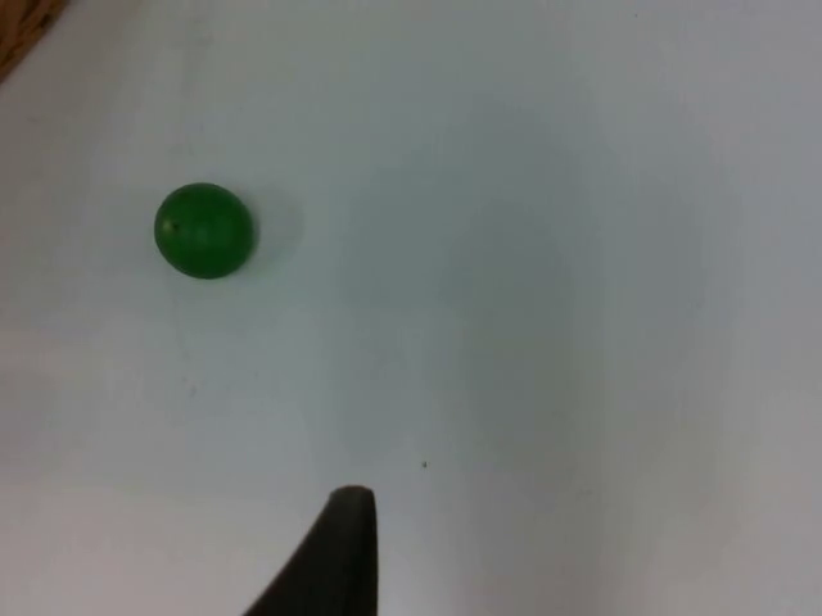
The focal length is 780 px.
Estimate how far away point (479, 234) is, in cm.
38.5
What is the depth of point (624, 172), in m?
0.391
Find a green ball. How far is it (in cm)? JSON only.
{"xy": [203, 225], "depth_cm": 35.2}
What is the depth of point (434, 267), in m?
0.382
